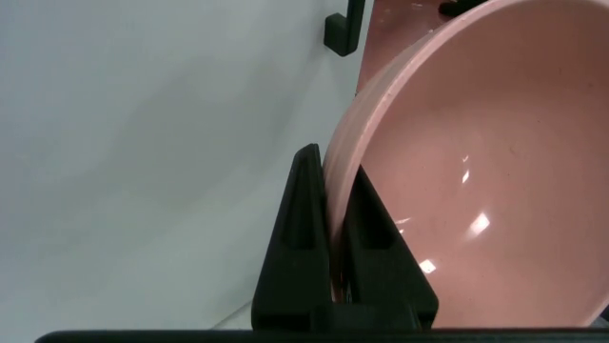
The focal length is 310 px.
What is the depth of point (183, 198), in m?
0.255
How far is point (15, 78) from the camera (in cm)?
13.4
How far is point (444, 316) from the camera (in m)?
0.154
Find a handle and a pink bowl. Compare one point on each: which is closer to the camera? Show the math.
Handle: at (343, 28), depth: about 20.5 cm
Pink bowl: at (472, 130), depth: about 15.3 cm
Compare the depths: 15.3 < 20.5
Answer: pink bowl
